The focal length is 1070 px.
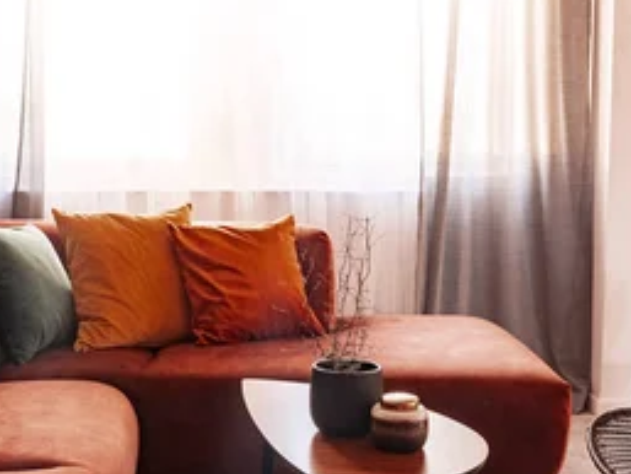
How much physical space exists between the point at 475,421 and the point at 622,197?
138cm

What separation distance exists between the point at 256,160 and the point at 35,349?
1.31 m

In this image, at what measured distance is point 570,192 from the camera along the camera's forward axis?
402 centimetres

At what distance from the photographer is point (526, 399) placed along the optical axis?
2.88 meters

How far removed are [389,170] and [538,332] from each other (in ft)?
2.68

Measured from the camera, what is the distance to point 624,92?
3.89 m

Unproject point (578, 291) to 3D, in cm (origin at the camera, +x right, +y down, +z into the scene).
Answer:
(95, 20, 407)

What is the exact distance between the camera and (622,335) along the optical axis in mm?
4039

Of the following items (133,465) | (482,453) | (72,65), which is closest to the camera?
(482,453)

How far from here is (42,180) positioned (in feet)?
12.4

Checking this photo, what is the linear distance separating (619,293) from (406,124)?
38.2 inches

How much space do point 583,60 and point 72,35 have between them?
72.7 inches

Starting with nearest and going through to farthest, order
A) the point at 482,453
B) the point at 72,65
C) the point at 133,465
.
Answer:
the point at 482,453, the point at 133,465, the point at 72,65

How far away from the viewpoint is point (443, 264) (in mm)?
4007

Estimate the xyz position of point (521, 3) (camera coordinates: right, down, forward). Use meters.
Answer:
(0.74, -0.84, 3.97)

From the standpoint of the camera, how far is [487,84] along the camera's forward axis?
3.98 meters

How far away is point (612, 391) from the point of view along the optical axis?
4.07m

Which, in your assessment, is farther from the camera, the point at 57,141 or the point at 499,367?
the point at 57,141

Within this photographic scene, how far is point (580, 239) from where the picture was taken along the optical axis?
4048 mm

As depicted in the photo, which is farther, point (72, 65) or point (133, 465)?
point (72, 65)

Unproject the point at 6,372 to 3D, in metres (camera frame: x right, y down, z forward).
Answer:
(-0.85, 0.37, 2.87)

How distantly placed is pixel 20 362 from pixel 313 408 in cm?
109
